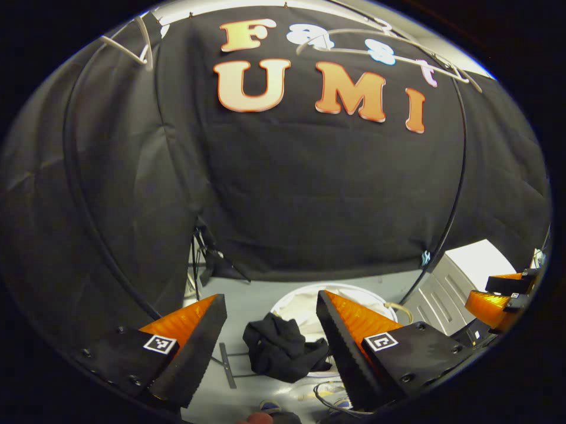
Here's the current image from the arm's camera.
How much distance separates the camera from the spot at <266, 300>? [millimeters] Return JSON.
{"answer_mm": 957}

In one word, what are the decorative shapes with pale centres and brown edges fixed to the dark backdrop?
Letters

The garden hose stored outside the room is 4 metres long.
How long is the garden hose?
The garden hose is 4 metres long.

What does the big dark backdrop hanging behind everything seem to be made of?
Black fabric

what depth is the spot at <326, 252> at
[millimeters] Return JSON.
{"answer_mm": 1105}

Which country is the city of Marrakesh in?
Marrakesh is in Morocco.

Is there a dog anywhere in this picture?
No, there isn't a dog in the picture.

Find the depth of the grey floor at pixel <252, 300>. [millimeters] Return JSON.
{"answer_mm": 948}

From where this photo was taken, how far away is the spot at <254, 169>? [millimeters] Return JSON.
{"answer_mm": 830}

